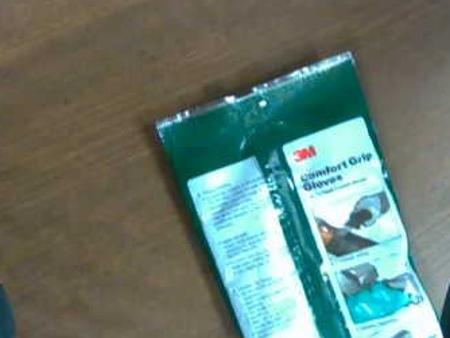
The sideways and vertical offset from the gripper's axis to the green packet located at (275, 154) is 1.2 in right and 2.5 in down.
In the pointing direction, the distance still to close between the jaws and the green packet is 7.9 in.
